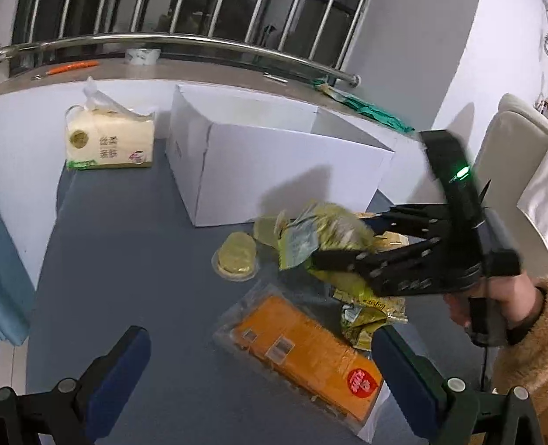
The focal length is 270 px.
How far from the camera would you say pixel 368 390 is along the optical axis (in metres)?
0.17

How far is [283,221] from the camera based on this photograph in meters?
0.29

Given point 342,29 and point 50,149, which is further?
point 342,29

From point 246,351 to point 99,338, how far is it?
0.370 feet

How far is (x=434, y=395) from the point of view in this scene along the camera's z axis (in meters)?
0.06

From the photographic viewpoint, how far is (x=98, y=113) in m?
0.29

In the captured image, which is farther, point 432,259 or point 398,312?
point 398,312

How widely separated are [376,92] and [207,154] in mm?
916

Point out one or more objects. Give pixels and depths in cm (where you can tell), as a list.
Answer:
- tissue pack (108, 143): 30.6 cm
- jelly cup (236, 255): 26.3 cm
- box (276, 173): 28.9 cm
- window bars (216, 8)
- orange pack (303, 353): 18.5 cm
- bench (128, 253): 22.7 cm

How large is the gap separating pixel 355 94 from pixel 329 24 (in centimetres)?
33.0

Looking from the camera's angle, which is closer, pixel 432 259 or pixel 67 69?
pixel 432 259

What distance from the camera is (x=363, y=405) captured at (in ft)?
0.53

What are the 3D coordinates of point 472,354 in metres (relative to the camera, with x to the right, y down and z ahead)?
(0.260, 0.160, 0.245)

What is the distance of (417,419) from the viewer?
0.194 feet

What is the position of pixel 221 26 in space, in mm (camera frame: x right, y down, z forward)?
(-166, -666, 716)

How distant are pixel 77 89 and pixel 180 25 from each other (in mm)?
546

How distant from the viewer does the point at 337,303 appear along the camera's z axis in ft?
0.84

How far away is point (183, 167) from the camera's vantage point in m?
0.30
